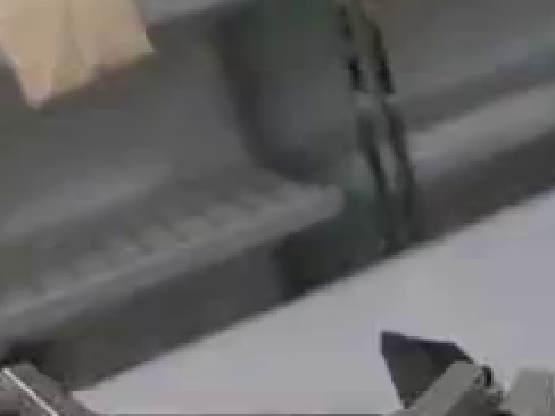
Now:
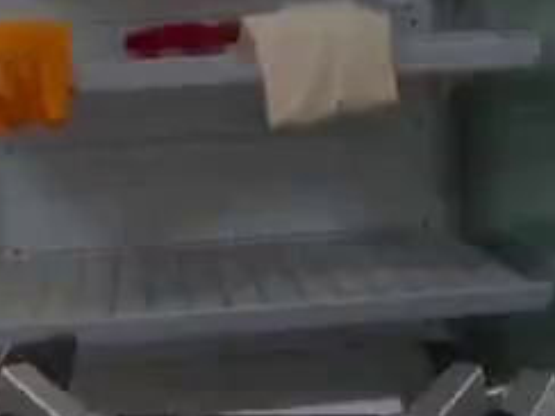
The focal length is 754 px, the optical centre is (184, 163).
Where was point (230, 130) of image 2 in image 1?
[10, 117]
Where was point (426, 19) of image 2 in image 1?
out of view
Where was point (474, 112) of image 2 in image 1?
[242, 40]
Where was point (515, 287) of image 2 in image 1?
[311, 199]
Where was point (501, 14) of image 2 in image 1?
out of view
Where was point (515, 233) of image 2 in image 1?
[301, 149]
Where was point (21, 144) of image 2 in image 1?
out of view
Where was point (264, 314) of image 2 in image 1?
[78, 295]
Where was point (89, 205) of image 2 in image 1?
out of view
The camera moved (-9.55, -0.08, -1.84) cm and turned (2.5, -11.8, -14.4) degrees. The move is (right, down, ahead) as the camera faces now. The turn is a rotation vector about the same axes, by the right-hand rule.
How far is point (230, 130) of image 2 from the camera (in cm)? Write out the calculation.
In image 1: (10, 117)
Lens distortion: small
Corrected for the turn = (10, 117) rotated by (-2.5, 11.8, 14.4) degrees = (179, 129)
Parallax in x = 179 - 230 = -51 px
Pixels from centre = 179 - 184 = -5 px
Depth = (focal length · move right - pixels from centre · move ahead) / parallax = (754 · (-9.55) - (-5) · (-1.84)) / (-51) = (-7200.7 - 9.2) / (-51) = -7209.9 / (-51) = 141.4 cm
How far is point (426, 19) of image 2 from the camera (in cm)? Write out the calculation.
In image 1: out of view, so can't triangulate
Estimated depth ≈ 144.7 cm
